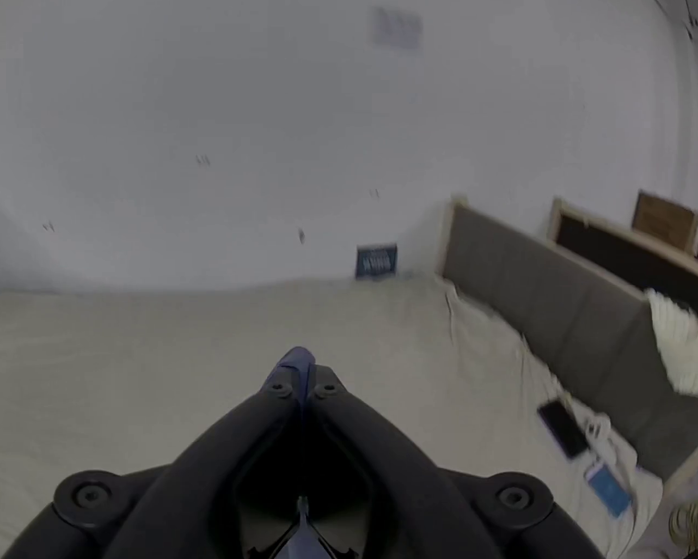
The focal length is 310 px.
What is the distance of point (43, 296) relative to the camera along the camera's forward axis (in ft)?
2.52

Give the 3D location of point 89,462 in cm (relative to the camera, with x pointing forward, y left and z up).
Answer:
(37.9, 46.4, -37.9)

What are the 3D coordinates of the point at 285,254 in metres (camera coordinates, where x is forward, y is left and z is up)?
(1.112, 0.232, 0.091)

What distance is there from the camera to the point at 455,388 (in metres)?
0.71

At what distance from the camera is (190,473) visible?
0.05 meters

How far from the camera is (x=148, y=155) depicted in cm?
79.3

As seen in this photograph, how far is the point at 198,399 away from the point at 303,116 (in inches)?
34.86

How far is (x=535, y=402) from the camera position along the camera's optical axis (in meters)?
0.65

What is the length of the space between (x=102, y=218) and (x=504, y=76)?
173.6cm

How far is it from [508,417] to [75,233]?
1432 mm

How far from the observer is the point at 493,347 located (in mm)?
836

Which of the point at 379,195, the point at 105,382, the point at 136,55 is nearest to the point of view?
the point at 105,382

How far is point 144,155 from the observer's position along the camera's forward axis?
786 millimetres

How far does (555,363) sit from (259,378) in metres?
0.78

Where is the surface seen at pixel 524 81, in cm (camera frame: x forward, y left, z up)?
(110.6, -87.0, 87.3)

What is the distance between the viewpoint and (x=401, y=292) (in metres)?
1.13

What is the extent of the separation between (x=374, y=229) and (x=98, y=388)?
41.17 inches

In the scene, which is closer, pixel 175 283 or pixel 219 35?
pixel 219 35

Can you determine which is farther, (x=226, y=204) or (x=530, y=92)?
(x=530, y=92)

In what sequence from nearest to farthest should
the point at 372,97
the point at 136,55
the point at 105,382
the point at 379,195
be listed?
the point at 105,382 < the point at 136,55 < the point at 372,97 < the point at 379,195

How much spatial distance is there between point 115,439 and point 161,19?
45.88 inches

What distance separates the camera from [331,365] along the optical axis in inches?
30.08
